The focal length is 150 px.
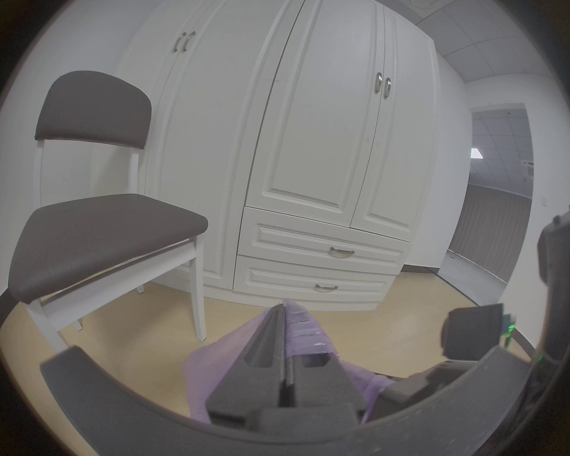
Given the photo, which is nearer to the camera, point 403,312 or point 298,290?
point 298,290

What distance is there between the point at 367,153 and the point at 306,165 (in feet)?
0.794

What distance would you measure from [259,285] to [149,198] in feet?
1.659

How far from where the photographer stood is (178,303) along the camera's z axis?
537 millimetres

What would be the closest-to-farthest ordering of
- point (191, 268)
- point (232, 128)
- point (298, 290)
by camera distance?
1. point (191, 268)
2. point (232, 128)
3. point (298, 290)

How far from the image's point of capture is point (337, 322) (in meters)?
0.649

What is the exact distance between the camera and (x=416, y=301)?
2.929ft

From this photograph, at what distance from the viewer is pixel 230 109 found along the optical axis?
40.5cm

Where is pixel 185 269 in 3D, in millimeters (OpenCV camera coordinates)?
(-417, 172, 564)

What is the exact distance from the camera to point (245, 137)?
0.440 m

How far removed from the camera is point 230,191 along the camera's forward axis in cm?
49.0

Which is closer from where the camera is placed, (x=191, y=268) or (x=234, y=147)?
(x=191, y=268)

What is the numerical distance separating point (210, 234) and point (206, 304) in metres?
0.326

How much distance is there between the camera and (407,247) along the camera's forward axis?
2.063 feet

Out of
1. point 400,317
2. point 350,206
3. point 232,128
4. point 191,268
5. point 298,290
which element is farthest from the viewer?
point 400,317

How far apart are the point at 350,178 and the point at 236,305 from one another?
709 mm

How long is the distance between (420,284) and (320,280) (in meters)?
1.350

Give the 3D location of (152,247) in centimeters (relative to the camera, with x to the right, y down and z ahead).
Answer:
(-20.1, 2.8, 18.9)

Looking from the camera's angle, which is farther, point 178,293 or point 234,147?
point 178,293

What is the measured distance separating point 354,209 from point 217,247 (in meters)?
0.536

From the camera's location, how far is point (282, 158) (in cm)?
47.3

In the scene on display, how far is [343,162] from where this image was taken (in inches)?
19.47

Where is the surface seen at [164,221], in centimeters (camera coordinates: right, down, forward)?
(-21.9, -1.3, 23.6)
